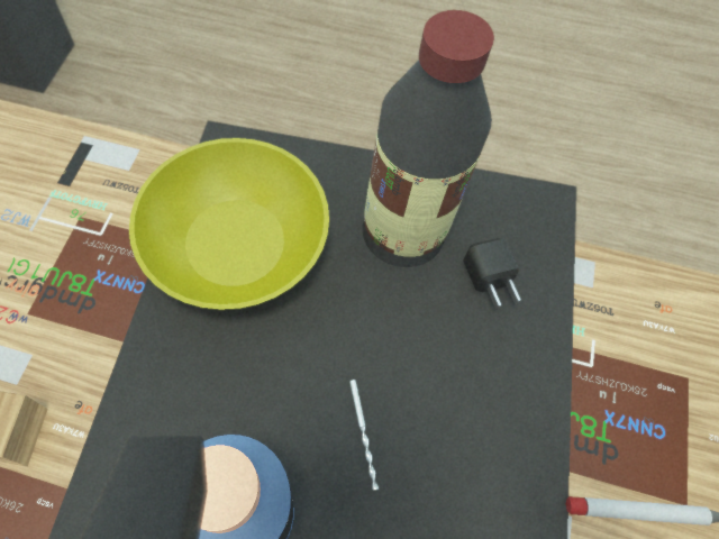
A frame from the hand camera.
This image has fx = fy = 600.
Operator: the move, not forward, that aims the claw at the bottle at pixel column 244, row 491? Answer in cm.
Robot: 6.0 left / 10.6 down
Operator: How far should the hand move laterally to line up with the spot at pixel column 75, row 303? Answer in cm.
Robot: 18.0 left
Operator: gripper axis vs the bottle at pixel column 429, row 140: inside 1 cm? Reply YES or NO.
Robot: NO.
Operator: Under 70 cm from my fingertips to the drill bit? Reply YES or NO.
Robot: YES.
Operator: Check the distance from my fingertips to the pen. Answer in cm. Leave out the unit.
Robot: 29.0
